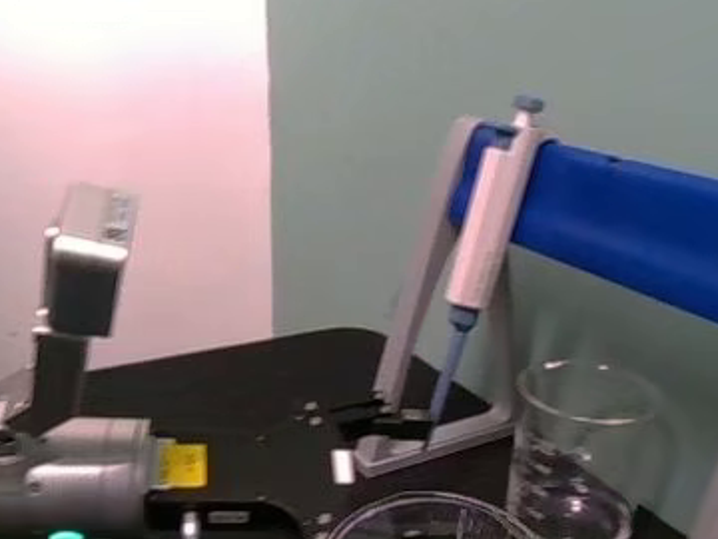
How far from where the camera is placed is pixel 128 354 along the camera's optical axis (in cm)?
110.2

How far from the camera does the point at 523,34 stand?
2.105 feet

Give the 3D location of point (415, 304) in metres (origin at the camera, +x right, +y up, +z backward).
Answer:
(0.042, -0.026, -0.581)

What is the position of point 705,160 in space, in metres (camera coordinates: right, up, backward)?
(0.224, 0.070, -0.505)

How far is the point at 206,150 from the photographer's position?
3.495 feet

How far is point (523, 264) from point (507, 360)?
8.4 cm

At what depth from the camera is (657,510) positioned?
0.568m

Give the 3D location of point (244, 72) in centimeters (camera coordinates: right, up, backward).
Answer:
(-14.9, 25.5, -106.0)

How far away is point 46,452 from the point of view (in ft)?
1.142

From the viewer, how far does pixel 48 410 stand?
0.320 m

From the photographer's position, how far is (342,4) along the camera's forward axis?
88.6 cm

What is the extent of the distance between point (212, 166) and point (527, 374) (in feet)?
2.174

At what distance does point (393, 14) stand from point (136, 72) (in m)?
0.364

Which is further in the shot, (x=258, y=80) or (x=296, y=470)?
(x=258, y=80)

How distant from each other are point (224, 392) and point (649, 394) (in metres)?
0.393

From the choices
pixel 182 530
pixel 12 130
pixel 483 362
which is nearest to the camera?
pixel 182 530

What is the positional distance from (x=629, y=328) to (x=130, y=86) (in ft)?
2.268

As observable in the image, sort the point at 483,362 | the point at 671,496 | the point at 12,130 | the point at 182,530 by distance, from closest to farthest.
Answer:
the point at 182,530 → the point at 671,496 → the point at 483,362 → the point at 12,130

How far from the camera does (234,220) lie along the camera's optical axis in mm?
1116

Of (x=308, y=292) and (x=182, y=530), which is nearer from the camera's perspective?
(x=182, y=530)

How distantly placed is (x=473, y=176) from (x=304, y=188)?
0.513 m

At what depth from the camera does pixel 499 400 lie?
0.683m
